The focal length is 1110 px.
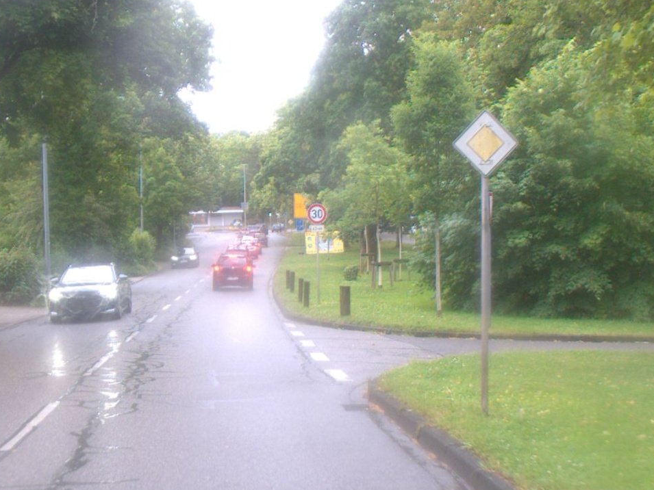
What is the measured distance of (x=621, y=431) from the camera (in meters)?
9.02

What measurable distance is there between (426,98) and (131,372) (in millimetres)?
14987

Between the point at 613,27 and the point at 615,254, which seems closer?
the point at 613,27

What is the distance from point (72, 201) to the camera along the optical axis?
44.3 metres

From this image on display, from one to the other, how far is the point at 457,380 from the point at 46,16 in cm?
1171

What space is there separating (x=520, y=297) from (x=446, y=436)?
22336 millimetres

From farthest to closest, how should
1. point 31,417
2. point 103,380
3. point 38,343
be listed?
point 38,343
point 103,380
point 31,417

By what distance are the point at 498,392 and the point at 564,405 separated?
3.47 ft

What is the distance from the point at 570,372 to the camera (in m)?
13.8

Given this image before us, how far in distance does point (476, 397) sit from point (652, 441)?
9.05ft

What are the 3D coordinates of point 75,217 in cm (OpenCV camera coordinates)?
(-1028, -108, 4455)

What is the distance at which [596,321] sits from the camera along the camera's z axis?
2744cm

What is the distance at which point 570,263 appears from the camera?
98.6 ft

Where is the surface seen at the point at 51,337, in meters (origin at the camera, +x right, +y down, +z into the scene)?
(-5.78, 1.84, 22.80)

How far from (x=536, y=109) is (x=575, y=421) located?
22.9m

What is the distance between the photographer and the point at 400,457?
349 inches

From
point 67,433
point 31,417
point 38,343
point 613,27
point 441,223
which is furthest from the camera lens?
point 441,223

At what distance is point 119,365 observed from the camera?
1585 cm

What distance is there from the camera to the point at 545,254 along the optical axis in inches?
1185

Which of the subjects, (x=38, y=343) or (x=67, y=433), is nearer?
(x=67, y=433)

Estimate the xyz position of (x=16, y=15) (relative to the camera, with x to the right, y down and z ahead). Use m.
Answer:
(-5.75, -4.07, 20.12)

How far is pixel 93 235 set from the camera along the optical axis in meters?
47.2

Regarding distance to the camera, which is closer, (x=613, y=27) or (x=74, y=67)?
(x=613, y=27)
